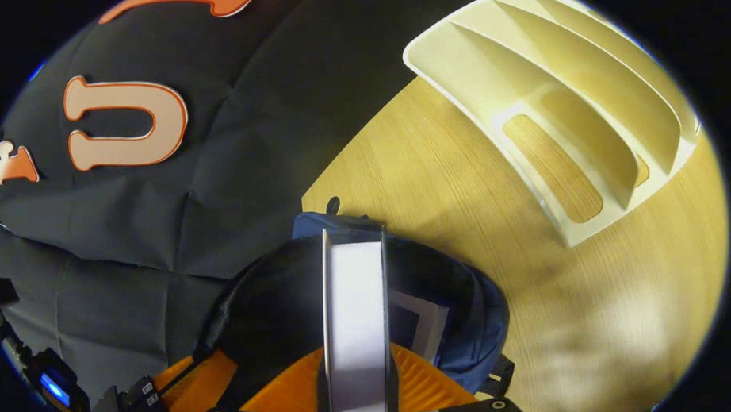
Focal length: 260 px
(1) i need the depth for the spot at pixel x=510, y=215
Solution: The spot at pixel x=510, y=215 is at a depth of 26 cm.
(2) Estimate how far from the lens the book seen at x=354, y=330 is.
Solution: The z-distance from the camera to the book seen at x=354, y=330 is 11 cm.
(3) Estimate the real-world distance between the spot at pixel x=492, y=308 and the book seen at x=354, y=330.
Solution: The vector from the spot at pixel x=492, y=308 to the book seen at x=354, y=330 has a length of 19 cm.
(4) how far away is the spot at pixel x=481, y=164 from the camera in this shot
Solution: The camera depth at the spot at pixel x=481, y=164 is 30 cm.
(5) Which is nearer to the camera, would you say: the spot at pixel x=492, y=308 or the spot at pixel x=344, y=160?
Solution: Between the spot at pixel x=492, y=308 and the spot at pixel x=344, y=160, the lens is nearest to the spot at pixel x=492, y=308.
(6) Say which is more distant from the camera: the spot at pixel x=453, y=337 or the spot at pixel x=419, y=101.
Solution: From the camera's viewpoint, the farther of the spot at pixel x=453, y=337 and the spot at pixel x=419, y=101 is the spot at pixel x=419, y=101.
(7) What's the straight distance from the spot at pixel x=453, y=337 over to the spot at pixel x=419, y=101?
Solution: Going straight from the spot at pixel x=453, y=337 to the spot at pixel x=419, y=101 covers 43 cm.
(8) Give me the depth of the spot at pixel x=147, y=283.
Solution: Measured from the camera, the spot at pixel x=147, y=283 is 45 cm away.
